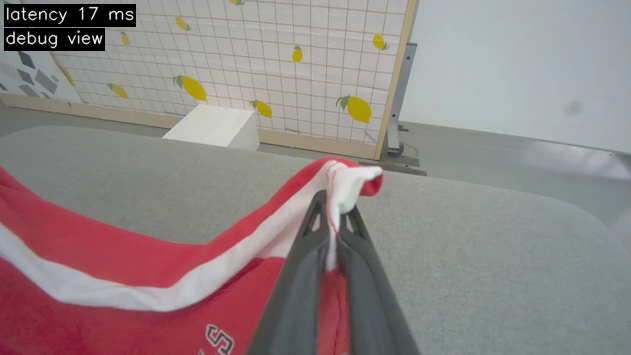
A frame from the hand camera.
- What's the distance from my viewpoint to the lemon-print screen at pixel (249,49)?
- 0.769 meters
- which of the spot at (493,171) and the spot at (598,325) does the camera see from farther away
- the spot at (493,171)
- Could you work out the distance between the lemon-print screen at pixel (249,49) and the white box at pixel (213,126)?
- 0.268 meters
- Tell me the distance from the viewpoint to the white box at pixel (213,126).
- 0.848 meters
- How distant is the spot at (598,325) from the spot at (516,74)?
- 0.815 meters
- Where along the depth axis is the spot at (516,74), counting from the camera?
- 0.786 meters
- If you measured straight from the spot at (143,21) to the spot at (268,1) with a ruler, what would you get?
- 0.417 meters
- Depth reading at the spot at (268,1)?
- 0.669 meters
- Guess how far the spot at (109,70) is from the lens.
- 0.929 meters
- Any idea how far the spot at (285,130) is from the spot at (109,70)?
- 0.675 meters
